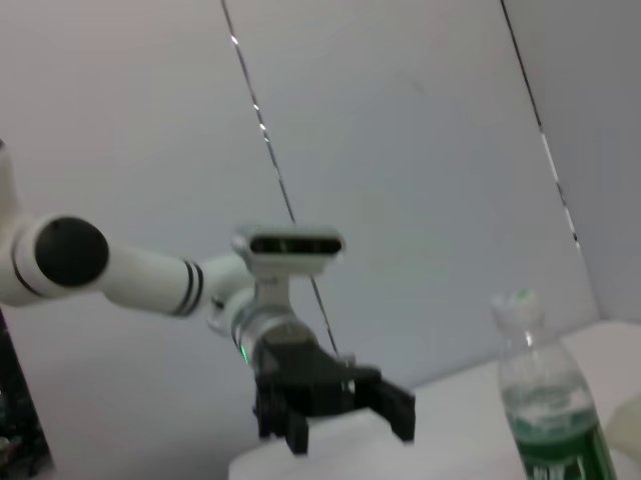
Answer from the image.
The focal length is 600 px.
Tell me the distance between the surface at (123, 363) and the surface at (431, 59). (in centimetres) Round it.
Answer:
Approximately 61 centimetres.
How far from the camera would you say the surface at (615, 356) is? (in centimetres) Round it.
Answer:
About 76 centimetres from the camera.
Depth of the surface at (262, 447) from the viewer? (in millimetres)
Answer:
Close to 836 millimetres.
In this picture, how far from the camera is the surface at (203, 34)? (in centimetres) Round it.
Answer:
The surface at (203, 34) sits about 83 centimetres away.
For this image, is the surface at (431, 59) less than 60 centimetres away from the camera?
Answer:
No.
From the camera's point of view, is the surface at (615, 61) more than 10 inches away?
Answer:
Yes.
